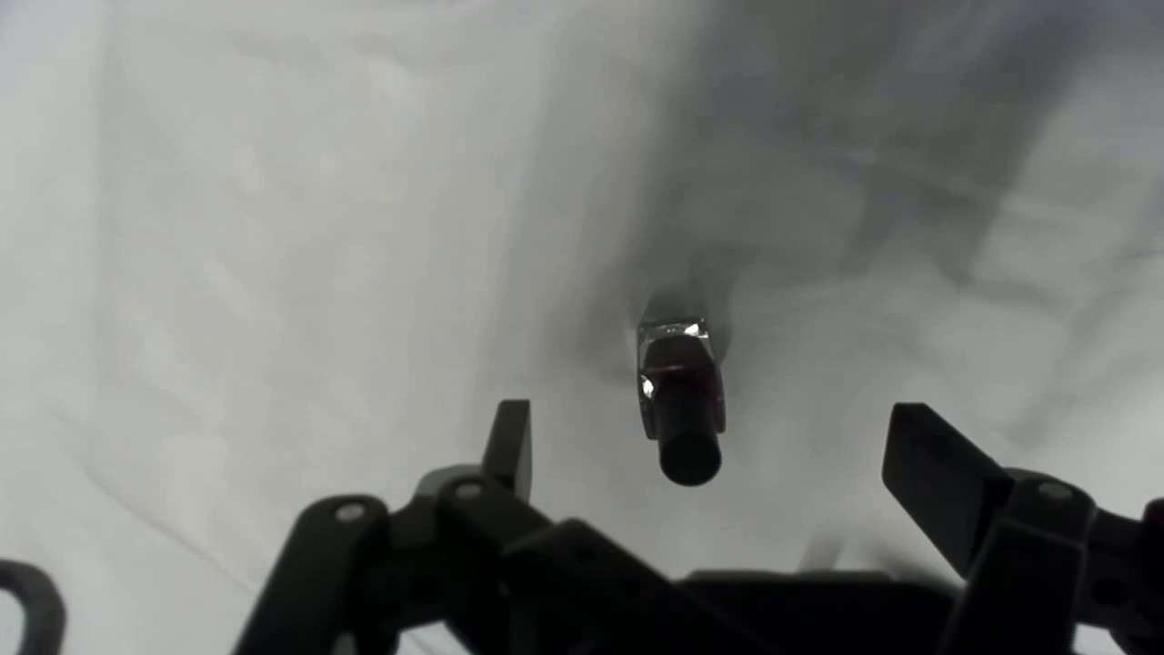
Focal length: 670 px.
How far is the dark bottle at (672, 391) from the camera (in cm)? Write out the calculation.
Physical size ≈ 2.7 cm
Opposite edges: (638, 394), (723, 389)
Apparent size = √((723 − 638)² + (394 − 389)²) = 85 px
Distance from the camera = focal length × physical size ÷ apparent size = 670 × 2.7 ÷ 85 = 21.3 cm
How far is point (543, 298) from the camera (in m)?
0.25
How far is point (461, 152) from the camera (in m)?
0.24
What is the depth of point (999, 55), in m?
0.21
